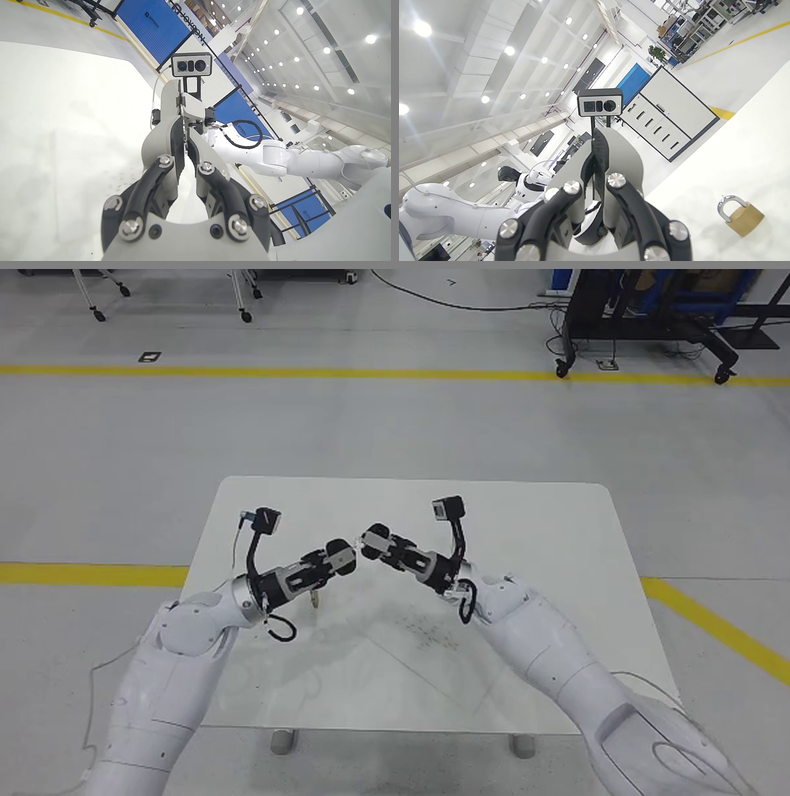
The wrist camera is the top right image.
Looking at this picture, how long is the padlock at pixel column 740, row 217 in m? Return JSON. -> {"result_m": 0.061}
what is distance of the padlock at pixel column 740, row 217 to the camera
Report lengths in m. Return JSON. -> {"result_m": 0.229}
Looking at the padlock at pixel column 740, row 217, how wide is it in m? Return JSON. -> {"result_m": 0.043}
